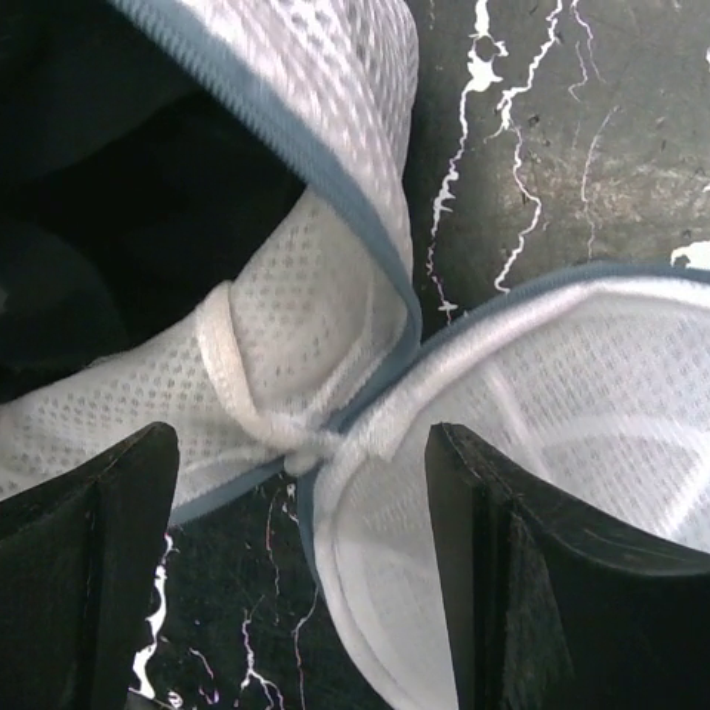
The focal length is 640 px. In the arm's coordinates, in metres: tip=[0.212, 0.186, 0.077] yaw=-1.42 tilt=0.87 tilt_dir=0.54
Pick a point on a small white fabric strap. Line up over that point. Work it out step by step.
Small white fabric strap: at (240, 370)
Where the gripper would land: (334, 420)
Error right in the image ≈ -0.017 m
Error up in the image ≈ 0.014 m
Image right, in the arm's axes = (cos(yaw), sin(yaw)) = (cos(-1.42), sin(-1.42)) = (0.150, -0.989)
Image up, in the arm's axes = (-sin(yaw), cos(yaw)) = (0.989, 0.150)
Move = error right × image right + error up × image up = -0.017 × (0.150, -0.989) + 0.014 × (0.989, 0.150) = (0.011, 0.019) m
Target = tip + move = (0.212, 0.186) + (0.011, 0.019) = (0.223, 0.205) m
Length of the move = √(0.011² + 0.019²) = 0.022 m
Lined up before moving (within 0.02 m)? 0.022 ≥ 0.02, so no
